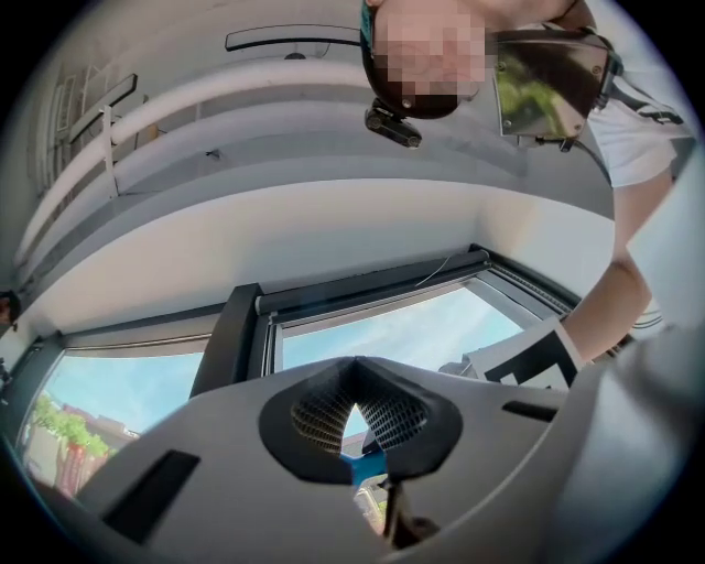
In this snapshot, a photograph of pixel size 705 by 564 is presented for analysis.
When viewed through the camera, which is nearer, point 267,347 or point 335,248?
point 267,347

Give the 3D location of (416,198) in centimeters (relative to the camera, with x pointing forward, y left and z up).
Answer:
(44.9, -19.2, 25.1)

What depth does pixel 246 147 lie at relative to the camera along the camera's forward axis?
388 millimetres

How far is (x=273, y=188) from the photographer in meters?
0.343

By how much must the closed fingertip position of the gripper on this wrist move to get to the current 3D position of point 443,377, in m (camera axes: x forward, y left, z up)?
(-0.039, -0.038, 0.005)

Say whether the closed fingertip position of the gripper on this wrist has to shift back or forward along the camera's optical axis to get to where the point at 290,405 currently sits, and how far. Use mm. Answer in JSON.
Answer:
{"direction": "back", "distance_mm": 53}

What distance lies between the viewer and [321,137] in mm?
434

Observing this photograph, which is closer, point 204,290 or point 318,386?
point 318,386

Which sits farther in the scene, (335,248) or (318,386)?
(335,248)

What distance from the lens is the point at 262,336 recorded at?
1.029ft

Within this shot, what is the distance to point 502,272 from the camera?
49.0cm

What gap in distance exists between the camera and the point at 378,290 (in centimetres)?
45.7

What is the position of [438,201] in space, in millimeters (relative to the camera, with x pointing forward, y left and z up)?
(472, -279, 264)

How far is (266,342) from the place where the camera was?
0.308 metres

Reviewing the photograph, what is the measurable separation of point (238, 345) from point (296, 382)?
26.3cm

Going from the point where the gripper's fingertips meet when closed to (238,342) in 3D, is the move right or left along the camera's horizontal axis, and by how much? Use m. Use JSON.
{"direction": "left", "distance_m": 0.217}

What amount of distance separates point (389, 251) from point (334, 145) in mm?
402

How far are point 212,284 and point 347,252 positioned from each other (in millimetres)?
414

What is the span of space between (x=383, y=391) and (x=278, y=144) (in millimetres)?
651

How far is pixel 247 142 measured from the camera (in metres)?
0.381

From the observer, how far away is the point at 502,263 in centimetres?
50.2

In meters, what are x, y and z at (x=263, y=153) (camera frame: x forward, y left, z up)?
(0.416, 0.283, 0.413)

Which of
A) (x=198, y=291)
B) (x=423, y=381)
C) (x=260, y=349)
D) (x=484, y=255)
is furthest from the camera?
(x=484, y=255)

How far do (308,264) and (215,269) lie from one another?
270mm

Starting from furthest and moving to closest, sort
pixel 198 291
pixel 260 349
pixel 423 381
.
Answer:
pixel 198 291 → pixel 260 349 → pixel 423 381

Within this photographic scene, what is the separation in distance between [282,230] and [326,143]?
13.48 inches

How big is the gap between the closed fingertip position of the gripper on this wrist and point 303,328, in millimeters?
402
